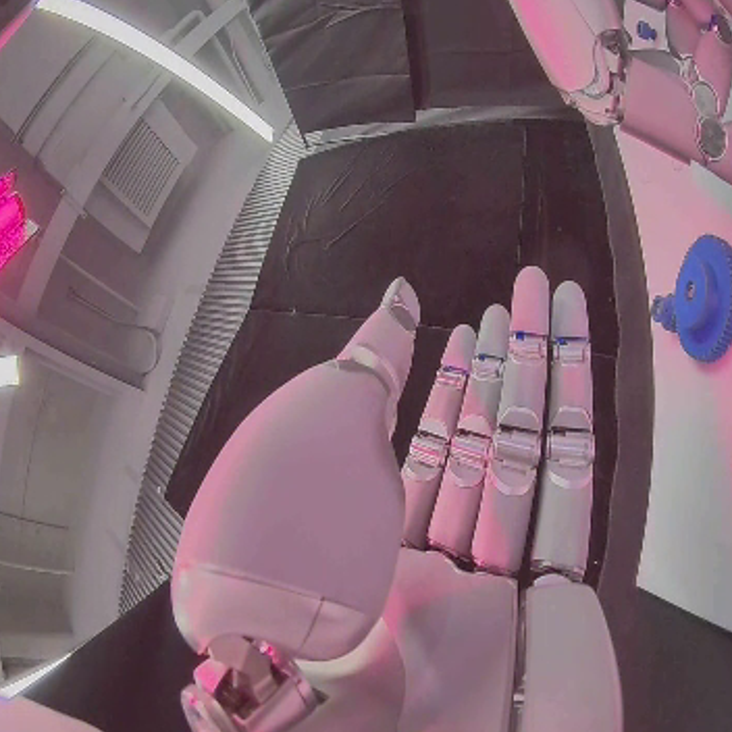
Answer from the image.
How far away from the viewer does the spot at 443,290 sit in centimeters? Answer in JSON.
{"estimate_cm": 77.0}
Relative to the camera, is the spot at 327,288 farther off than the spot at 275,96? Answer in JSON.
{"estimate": false}
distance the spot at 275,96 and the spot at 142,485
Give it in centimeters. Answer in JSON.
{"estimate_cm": 254.4}
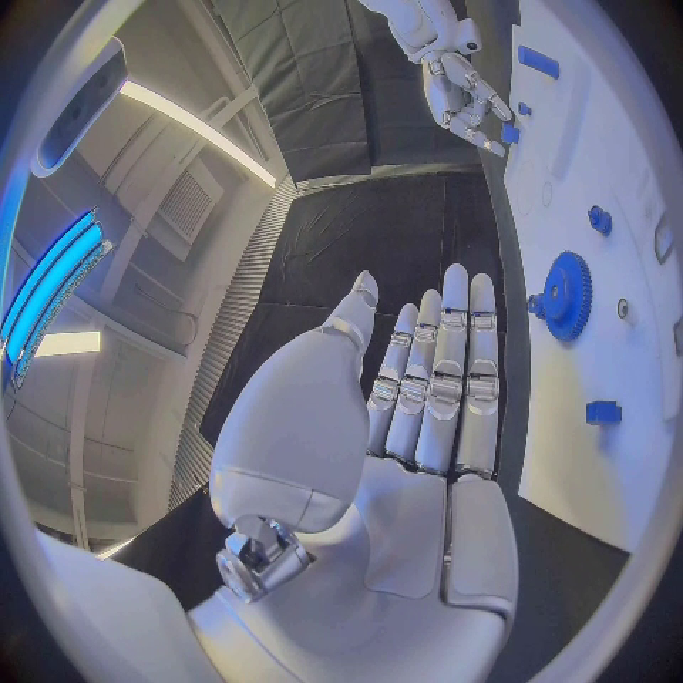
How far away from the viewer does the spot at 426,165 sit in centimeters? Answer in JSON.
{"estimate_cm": 92.1}
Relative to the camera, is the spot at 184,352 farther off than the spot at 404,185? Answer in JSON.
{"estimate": true}
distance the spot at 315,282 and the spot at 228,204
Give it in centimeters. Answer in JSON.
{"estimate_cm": 167.4}
